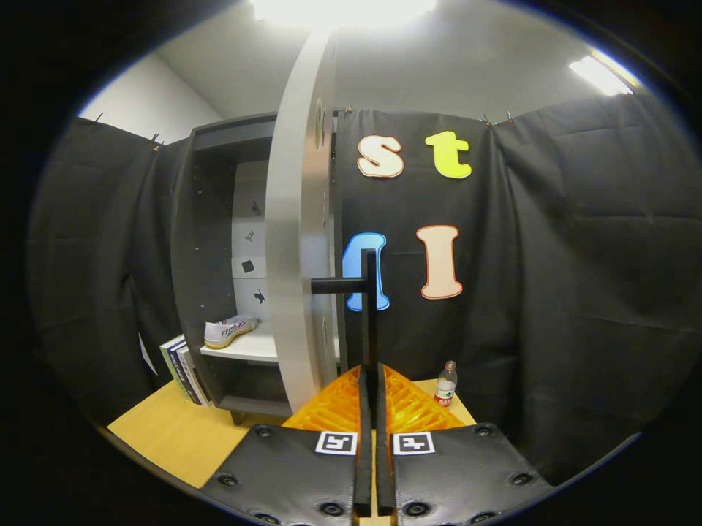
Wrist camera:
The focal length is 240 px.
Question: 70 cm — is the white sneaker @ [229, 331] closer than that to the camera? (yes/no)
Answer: Yes.

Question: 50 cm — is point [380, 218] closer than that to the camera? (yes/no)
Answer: No.

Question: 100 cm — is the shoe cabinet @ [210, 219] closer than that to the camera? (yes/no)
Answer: Yes.

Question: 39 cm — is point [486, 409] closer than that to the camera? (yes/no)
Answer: No.

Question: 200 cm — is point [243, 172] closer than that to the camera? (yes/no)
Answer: Yes.

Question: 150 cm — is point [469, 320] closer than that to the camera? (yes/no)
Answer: Yes.

